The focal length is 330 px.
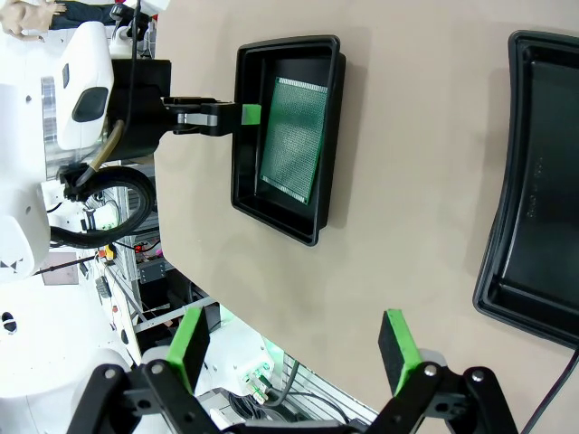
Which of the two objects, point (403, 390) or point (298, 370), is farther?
point (298, 370)

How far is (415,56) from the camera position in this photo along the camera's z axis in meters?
0.22

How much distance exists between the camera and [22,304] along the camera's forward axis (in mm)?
2241

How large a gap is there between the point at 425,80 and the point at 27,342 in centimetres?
371.6

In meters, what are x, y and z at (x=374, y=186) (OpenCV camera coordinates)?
(0.069, -0.032, 0.272)

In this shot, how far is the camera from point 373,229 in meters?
0.28

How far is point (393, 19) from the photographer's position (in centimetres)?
22.0

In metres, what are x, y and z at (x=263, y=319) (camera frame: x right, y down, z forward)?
(-0.040, 0.130, 0.432)

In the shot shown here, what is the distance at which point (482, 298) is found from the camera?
7.61 inches

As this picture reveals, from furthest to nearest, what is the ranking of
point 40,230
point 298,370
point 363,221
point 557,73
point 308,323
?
1. point 298,370
2. point 308,323
3. point 363,221
4. point 40,230
5. point 557,73

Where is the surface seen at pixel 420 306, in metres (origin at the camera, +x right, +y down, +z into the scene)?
(0.109, 0.070, 0.261)

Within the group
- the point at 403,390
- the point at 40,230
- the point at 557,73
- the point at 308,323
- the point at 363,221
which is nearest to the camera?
the point at 403,390

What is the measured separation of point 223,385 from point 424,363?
0.65m

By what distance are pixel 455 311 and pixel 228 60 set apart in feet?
1.25

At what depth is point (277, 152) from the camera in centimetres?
34.5

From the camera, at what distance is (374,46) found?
0.781 ft

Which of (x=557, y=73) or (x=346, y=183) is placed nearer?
(x=557, y=73)

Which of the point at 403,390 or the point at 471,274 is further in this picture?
the point at 471,274

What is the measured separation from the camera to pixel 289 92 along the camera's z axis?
0.31 m

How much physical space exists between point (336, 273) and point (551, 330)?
20.8 cm

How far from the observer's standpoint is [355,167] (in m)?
0.28

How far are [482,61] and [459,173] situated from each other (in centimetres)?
8.5

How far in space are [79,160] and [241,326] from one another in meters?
0.55
